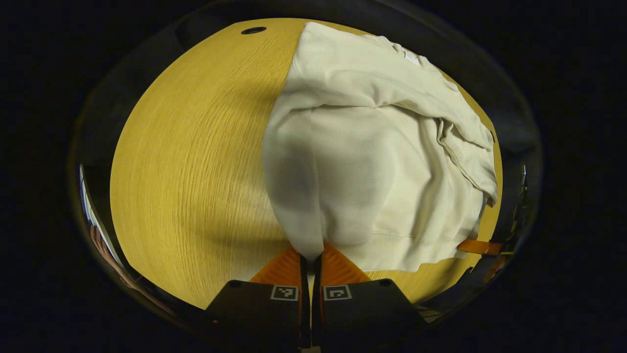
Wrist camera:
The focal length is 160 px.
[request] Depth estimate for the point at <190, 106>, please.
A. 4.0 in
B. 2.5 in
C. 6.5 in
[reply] C
